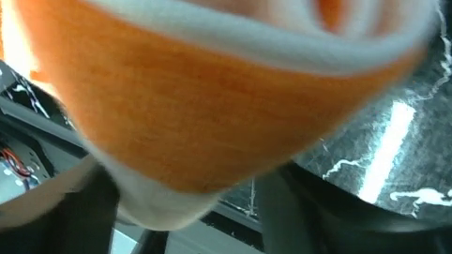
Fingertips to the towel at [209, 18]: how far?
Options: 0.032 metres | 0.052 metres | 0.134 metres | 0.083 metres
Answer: 0.083 metres
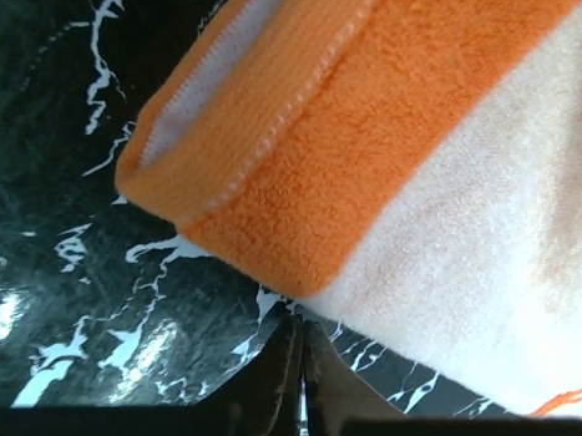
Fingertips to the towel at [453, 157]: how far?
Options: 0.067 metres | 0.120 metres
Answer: 0.067 metres
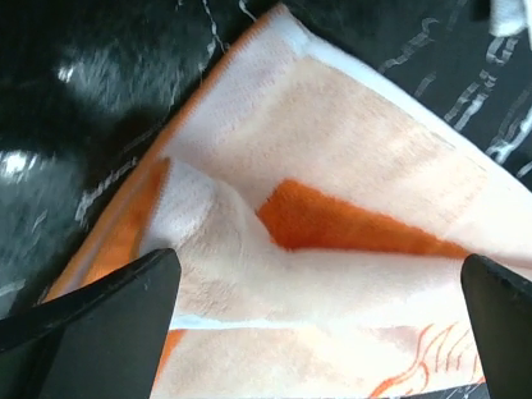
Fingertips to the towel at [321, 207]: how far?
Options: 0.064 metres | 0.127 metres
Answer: 0.064 metres
